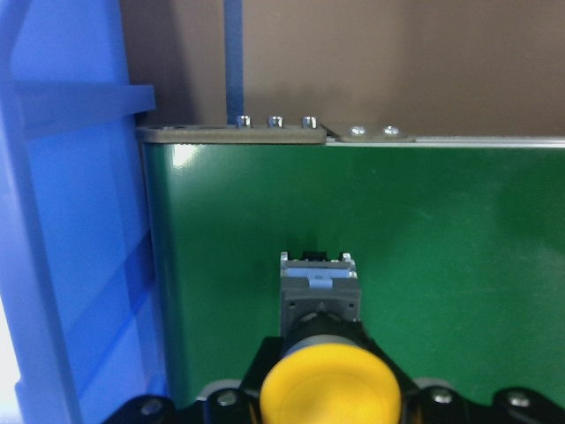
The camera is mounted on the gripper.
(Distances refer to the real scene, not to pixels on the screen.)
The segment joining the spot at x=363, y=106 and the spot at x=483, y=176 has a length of 8.3 cm.
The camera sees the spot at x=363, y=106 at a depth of 23.6 cm.
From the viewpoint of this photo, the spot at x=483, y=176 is 18.1 cm away.
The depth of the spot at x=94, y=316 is 16.4 cm.
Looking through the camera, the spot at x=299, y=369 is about 11.4 cm away.
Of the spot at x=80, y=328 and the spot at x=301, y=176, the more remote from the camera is the spot at x=301, y=176.
